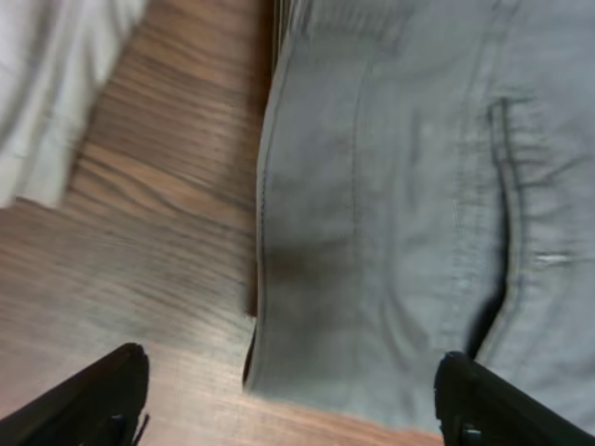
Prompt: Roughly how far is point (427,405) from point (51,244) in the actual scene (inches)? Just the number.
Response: 8.0

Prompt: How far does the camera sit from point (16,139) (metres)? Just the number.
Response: 0.141

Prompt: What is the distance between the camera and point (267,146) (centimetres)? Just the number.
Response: 17.0

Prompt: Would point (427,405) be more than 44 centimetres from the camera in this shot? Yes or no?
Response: no

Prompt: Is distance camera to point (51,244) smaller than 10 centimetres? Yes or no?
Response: no

